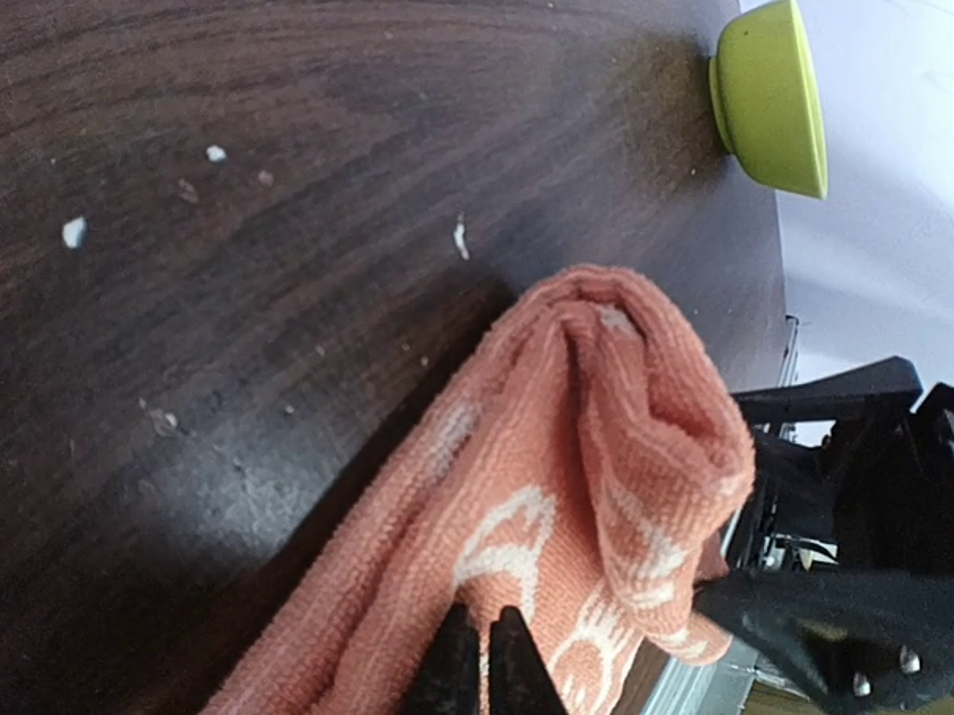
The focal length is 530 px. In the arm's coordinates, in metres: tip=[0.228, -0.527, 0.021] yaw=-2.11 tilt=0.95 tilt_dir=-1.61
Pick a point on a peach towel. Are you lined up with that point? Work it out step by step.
Peach towel: at (565, 486)
Spot straight below the gripper: (445, 610)
Gap right in the image ≈ 0.011 m
Gap up in the image ≈ 0.028 m
Image right, in the arm's axes = (cos(yaw), sin(yaw)) = (cos(-2.11), sin(-2.11)) = (-0.513, -0.858)
Image up, in the arm's axes = (-sin(yaw), cos(yaw)) = (0.858, -0.513)
Move = gap right × image right + gap up × image up = 0.011 × (-0.513, -0.858) + 0.028 × (0.858, -0.513) = (0.018, -0.024) m
Target = tip + move = (0.228, -0.527) + (0.018, -0.024) = (0.246, -0.551) m
Distance to move = √(0.018² + (-0.024)²) = 0.030 m
Lined up (within 0.02 m)? 0.030 ≥ 0.02, so no
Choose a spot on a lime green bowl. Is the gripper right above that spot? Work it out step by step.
Lime green bowl: at (764, 91)
Spot straight below the gripper: (445, 610)
Gap right in the image ≈ 0.163 m
Gap up in the image ≈ 0.170 m
Image right, in the arm's axes = (cos(yaw), sin(yaw)) = (cos(-2.11), sin(-2.11)) = (-0.513, -0.858)
Image up, in the arm's axes = (-sin(yaw), cos(yaw)) = (0.858, -0.513)
Move = gap right × image right + gap up × image up = 0.163 × (-0.513, -0.858) + 0.170 × (0.858, -0.513) = (0.062, -0.227) m
Target = tip + move = (0.228, -0.527) + (0.062, -0.227) = (0.290, -0.754) m
Distance to move = √(0.062² + (-0.227)²) = 0.235 m
Lined up (within 0.02 m)? 0.235 ≥ 0.02, so no
